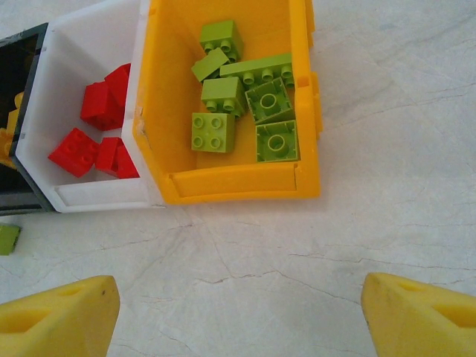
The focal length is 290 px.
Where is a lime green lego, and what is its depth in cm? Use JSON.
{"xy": [212, 129], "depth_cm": 23.9}
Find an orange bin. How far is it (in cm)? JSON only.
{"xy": [273, 26], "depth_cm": 25.7}
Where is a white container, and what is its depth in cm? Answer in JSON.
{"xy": [90, 41], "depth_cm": 28.2}
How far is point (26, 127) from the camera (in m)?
0.244
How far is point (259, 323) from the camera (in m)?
0.214
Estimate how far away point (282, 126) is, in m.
0.225
